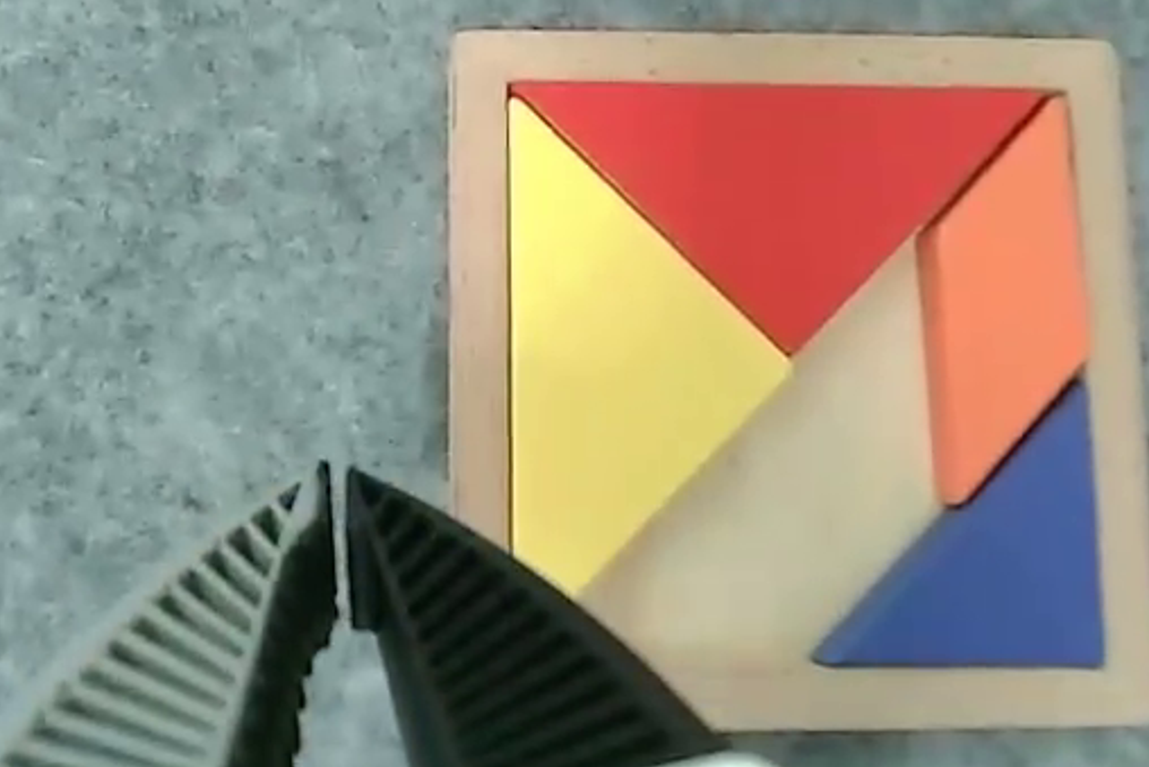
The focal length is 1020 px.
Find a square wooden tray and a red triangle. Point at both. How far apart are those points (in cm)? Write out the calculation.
Square wooden tray: pixel (478, 342), depth ≈ 17.6 cm
Red triangle: pixel (765, 186), depth ≈ 17.9 cm
Gap across the image ≈ 5.7 cm
Depth gap = 17.9 - 17.6 = 0.3 cm
Distance = √(gap across the image² + depth gap²) = √(5.7² + 0.3²) = 5.7 cm
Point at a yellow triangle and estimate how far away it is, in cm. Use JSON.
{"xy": [607, 358], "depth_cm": 17.5}
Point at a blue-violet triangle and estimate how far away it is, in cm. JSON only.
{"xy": [991, 575], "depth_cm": 17.5}
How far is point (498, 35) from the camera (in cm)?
18.3
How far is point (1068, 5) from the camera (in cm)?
19.6
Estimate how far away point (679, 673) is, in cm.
17.4
